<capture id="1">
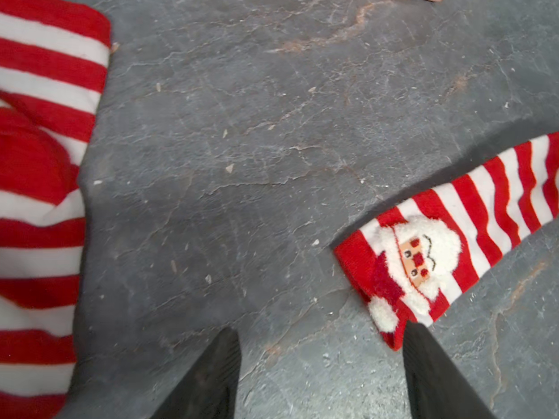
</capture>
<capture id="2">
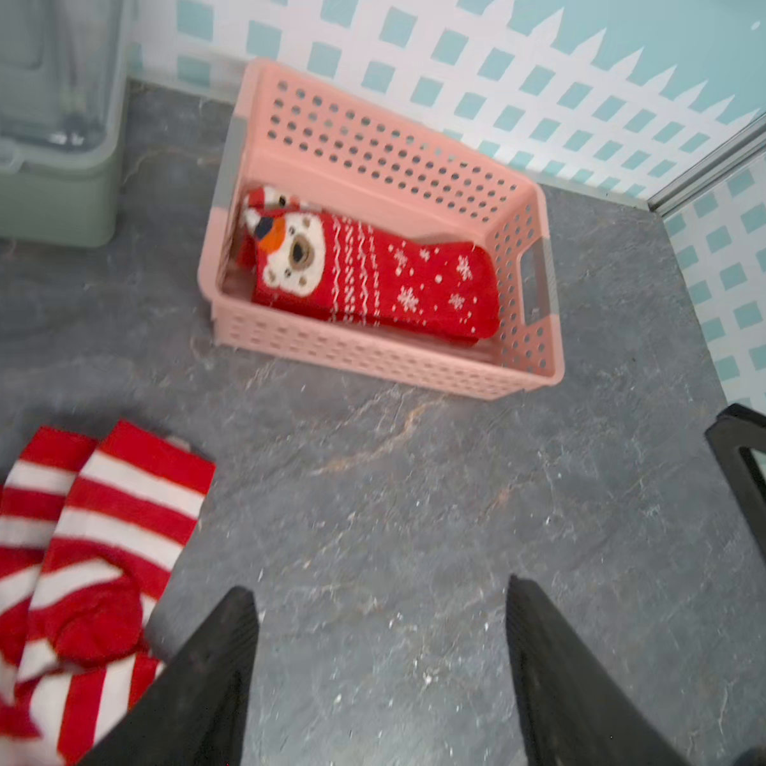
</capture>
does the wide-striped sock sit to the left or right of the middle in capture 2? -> left
